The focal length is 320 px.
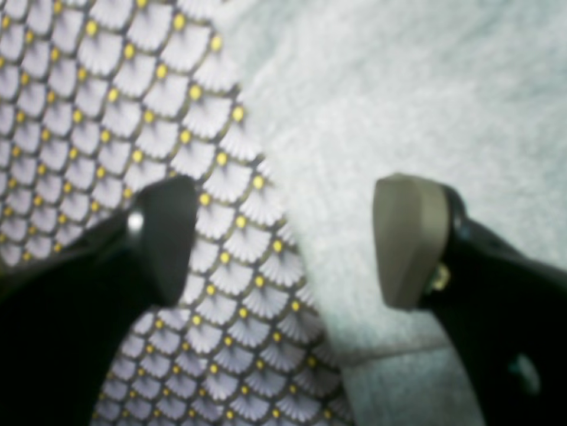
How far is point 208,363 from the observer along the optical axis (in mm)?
235

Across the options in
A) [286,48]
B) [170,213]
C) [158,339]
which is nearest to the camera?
[170,213]

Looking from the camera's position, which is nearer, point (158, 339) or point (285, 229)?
point (285, 229)

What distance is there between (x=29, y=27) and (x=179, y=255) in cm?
22.8

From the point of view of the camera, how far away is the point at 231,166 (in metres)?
0.189

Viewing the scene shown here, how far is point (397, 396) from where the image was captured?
0.184m

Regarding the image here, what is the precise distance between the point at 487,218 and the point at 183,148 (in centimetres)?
16.9

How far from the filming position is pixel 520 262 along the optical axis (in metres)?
0.062

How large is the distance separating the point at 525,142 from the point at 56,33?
274 millimetres

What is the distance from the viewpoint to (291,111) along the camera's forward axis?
16.6 centimetres

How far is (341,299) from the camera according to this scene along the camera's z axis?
0.185 m

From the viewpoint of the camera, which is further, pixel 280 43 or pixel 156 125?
pixel 156 125

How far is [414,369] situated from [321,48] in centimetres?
17.7

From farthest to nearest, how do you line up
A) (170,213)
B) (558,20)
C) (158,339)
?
1. (158,339)
2. (558,20)
3. (170,213)

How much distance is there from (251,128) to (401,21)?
8.7 centimetres

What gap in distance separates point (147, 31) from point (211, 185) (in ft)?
0.306

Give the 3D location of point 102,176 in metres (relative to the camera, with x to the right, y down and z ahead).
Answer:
(-0.127, -0.025, 0.226)

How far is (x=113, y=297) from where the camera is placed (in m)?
0.074

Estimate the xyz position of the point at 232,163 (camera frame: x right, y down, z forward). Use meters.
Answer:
(-0.030, -0.029, 0.188)

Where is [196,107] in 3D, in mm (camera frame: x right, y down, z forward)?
(-50, -60, 185)

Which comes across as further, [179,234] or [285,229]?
[285,229]

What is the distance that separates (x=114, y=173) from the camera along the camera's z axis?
0.221 metres

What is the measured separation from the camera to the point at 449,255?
0.075 m
